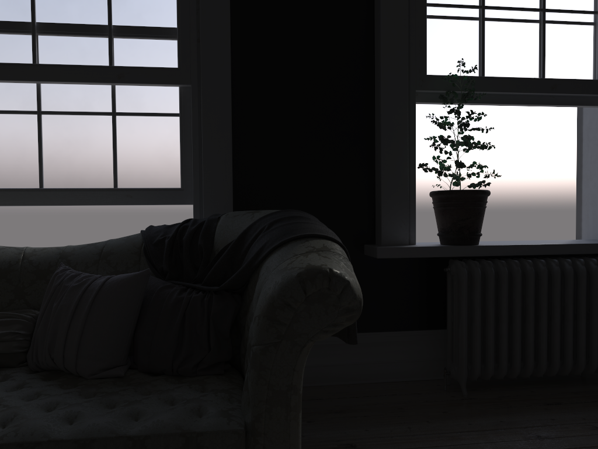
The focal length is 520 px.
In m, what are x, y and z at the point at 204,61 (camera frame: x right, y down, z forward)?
(-0.56, -1.04, 3.10)

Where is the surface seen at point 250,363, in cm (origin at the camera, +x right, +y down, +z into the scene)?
(-16, 43, 172)

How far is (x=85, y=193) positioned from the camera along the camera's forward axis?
10.2 feet

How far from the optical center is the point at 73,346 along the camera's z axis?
212 cm

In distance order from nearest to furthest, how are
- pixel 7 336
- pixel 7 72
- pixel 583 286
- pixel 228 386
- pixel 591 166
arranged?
pixel 228 386 < pixel 7 336 < pixel 7 72 < pixel 583 286 < pixel 591 166

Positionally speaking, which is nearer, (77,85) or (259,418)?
(259,418)

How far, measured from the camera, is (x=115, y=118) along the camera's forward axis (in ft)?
10.3

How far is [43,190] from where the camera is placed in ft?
10.1

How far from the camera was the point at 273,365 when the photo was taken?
1.67 metres

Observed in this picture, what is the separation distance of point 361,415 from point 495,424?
700 mm

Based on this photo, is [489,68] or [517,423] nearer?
[517,423]

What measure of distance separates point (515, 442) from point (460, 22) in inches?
99.7

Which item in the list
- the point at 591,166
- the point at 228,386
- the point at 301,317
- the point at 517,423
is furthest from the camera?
the point at 591,166

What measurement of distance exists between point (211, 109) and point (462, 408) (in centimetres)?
228

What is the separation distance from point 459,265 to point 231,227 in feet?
4.91

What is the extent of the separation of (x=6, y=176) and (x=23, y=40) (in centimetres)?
80

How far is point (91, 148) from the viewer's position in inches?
123

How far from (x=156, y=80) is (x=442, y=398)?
256 centimetres

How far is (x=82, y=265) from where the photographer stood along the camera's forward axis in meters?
2.55

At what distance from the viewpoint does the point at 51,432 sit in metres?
1.64

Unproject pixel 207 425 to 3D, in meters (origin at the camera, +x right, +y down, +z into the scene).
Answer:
(-0.30, 0.62, 1.70)

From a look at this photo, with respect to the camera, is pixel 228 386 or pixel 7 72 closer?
pixel 228 386

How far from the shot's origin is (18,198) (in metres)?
3.06
